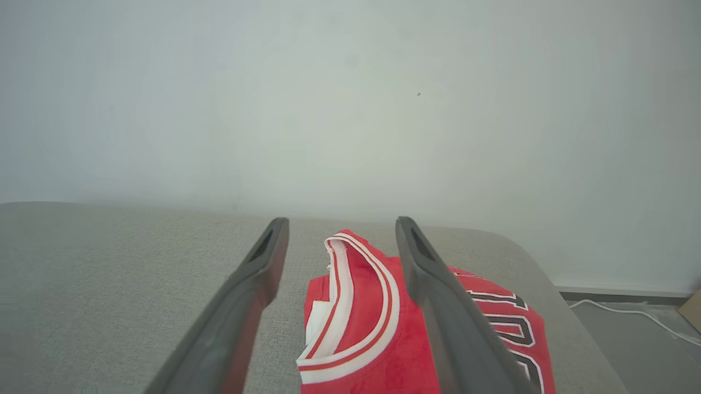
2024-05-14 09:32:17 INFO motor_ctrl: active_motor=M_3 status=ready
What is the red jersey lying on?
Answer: a grey surface
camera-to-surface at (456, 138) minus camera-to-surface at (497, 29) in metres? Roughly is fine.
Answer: 0.09 m
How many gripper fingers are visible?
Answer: two
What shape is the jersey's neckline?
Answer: a curved V-like shape
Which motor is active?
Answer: M_3
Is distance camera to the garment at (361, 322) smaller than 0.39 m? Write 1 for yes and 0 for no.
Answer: 1
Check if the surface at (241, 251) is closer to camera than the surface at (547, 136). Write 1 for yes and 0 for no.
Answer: 1
